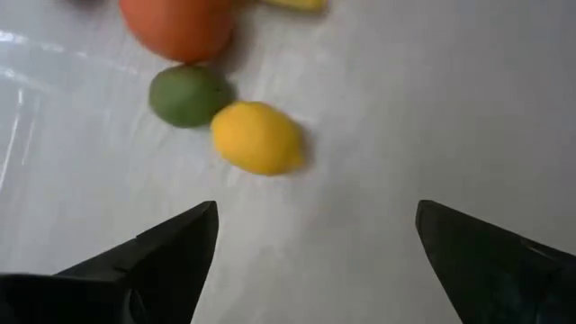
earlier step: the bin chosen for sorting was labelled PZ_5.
Q: Which is at a greater distance from the camera, the spot at pixel column 418, row 146 or the spot at pixel column 133, row 74? Format: JSON
A: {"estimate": "spot at pixel column 133, row 74"}
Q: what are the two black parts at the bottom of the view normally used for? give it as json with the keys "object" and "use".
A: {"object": "gripper fingers", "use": "grasping and holding things"}
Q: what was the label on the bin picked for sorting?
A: the bin was labelled PZ_5.
Q: depth of the yellow lemon at column 258, row 136
Answer in mm. Format: JSON
A: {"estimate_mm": 185}
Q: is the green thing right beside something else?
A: yes, it's right beside the yellow lemon-shaped one.
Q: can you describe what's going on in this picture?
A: a few colorful things that look like fruit sit on a pale grey surface, including a yellow lemon-shaped one, a green one and an orange-red one. some more items are cut off at the top edge. two dark gripper fingers reach in from the bottom corners, and nothing is between them.
Q: What's the front-to-back distance from the spot at pixel column 446, row 151 to the spot at pixel column 28, row 132, relative to the camera? Answer in mm. Format: JSON
A: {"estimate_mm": 59}
Q: How far into the scene is the spot at pixel column 252, row 96, counting from the camera? Answer in mm. Format: JSON
A: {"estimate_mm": 241}
